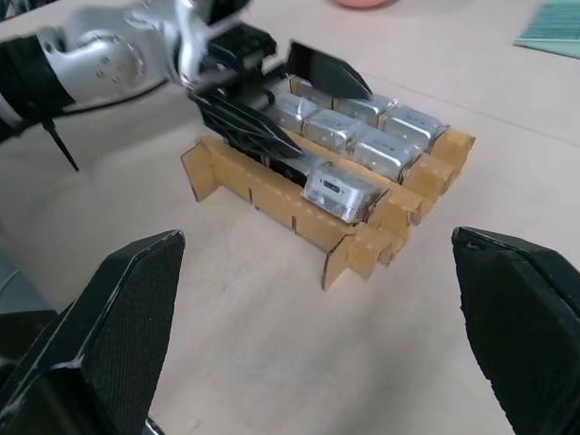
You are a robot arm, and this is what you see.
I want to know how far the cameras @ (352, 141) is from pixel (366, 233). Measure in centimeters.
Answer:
I get 8.2 centimeters.
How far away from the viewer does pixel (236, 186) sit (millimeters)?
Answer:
The depth is 309 millimeters.
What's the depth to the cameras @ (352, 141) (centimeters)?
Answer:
The depth is 28.7 centimeters.
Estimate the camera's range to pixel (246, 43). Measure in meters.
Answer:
0.254 meters.
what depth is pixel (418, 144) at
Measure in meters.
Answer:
Approximately 0.296 meters.
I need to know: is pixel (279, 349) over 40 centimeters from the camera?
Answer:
no
